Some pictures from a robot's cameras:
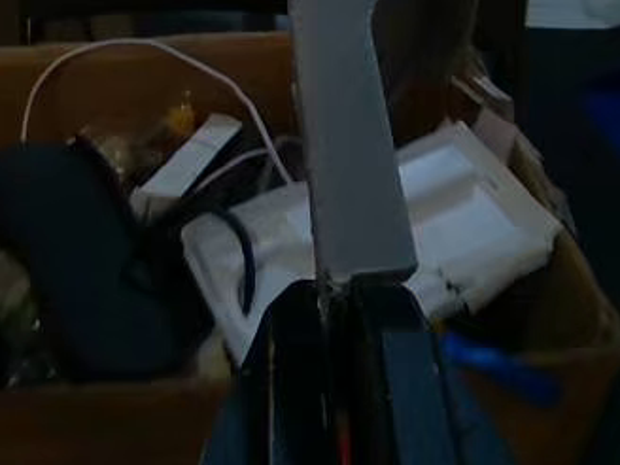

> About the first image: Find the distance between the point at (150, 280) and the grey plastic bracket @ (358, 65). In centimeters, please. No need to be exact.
34 cm.
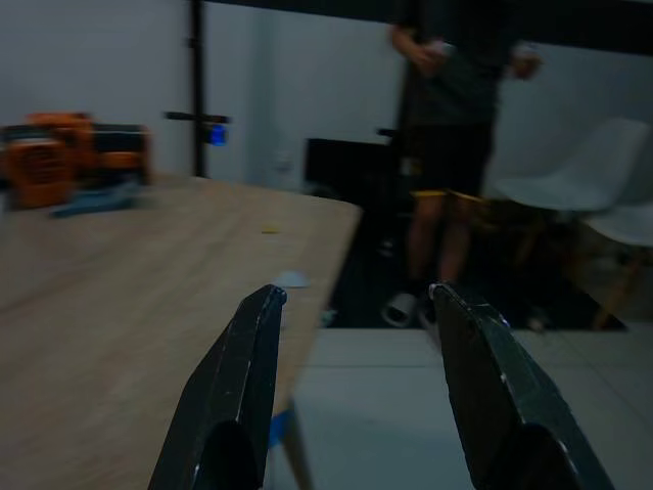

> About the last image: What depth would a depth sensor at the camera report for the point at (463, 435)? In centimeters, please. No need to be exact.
8 cm.
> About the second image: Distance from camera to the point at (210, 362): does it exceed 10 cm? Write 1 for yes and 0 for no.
0
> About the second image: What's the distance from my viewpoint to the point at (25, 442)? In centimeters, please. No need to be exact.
25 cm.
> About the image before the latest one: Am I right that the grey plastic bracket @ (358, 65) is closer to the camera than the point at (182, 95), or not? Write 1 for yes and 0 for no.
1
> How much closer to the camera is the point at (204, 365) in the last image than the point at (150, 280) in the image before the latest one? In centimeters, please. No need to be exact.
35 cm.
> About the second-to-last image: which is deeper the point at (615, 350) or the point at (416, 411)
The point at (615, 350).
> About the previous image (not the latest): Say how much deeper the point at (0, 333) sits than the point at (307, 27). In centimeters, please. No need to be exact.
32 cm.
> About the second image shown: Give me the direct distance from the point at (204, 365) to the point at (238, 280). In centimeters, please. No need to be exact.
35 cm.
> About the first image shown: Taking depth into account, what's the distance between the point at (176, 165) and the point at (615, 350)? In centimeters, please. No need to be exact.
30 cm.
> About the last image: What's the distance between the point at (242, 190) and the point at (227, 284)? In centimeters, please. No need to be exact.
30 cm.
